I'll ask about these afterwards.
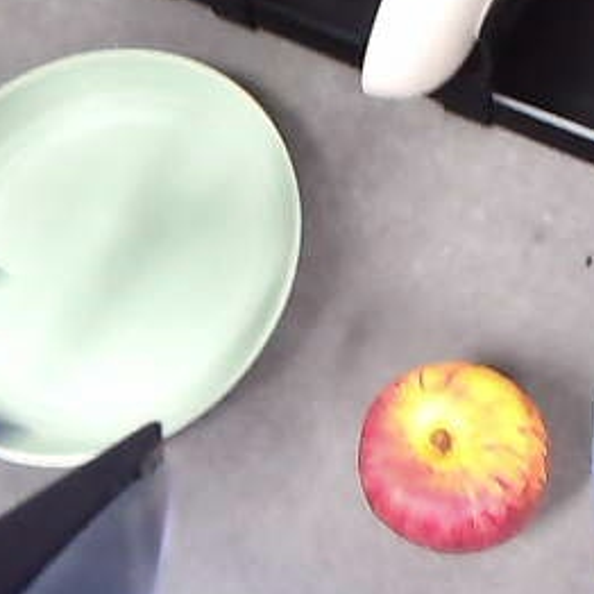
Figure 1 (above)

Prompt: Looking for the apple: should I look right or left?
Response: Right

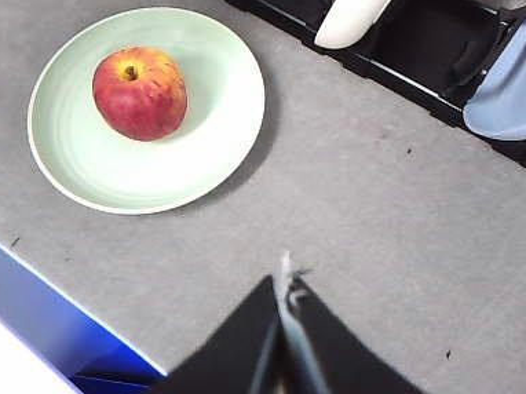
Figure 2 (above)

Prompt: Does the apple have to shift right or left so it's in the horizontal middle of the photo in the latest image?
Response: Right

